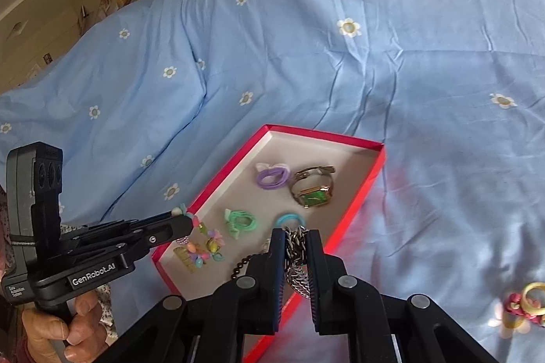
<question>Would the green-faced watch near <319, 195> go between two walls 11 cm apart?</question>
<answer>yes</answer>
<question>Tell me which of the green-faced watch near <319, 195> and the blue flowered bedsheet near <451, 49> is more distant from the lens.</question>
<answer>blue flowered bedsheet</answer>
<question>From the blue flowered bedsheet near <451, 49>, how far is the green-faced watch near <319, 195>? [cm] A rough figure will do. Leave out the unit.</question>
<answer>37</answer>
